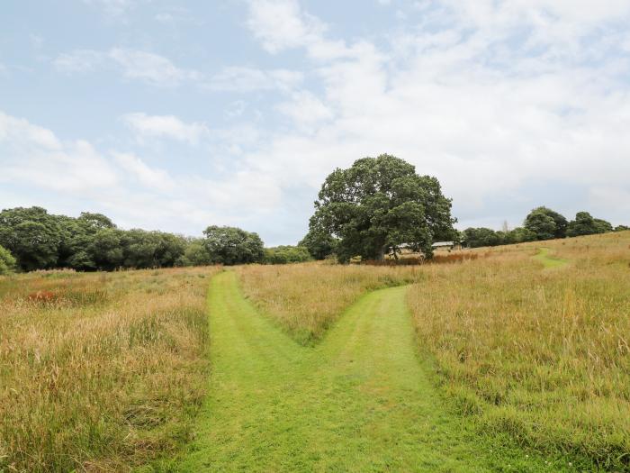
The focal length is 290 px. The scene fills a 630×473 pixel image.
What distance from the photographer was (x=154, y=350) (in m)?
7.20

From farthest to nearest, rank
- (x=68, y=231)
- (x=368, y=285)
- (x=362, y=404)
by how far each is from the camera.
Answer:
1. (x=68, y=231)
2. (x=368, y=285)
3. (x=362, y=404)

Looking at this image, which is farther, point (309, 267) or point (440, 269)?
point (309, 267)

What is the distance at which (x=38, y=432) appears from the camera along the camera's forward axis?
416 cm

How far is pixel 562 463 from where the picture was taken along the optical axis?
3.49 m

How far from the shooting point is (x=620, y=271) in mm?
13188

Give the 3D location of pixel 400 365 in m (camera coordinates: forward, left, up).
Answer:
(6.47, -1.89, -2.87)

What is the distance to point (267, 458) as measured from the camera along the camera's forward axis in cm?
406

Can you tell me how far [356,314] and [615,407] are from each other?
7.04m

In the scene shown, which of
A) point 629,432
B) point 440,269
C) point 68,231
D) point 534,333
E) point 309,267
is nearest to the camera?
point 629,432

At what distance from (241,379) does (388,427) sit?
11.1 ft

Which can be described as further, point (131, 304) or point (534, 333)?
point (131, 304)

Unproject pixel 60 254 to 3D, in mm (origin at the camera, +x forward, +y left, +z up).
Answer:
(50844, 44465, -3148)

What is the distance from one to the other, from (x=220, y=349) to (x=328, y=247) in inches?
2391

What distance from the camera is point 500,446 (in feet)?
12.7

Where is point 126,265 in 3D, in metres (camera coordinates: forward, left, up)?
(53.59, 34.76, -5.31)

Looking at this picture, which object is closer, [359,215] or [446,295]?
[446,295]

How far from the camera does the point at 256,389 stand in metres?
5.98

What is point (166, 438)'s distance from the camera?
448cm

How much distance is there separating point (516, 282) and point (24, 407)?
1540 cm

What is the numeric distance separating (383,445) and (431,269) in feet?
51.2

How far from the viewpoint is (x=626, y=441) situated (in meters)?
3.46

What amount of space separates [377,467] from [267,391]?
278 centimetres
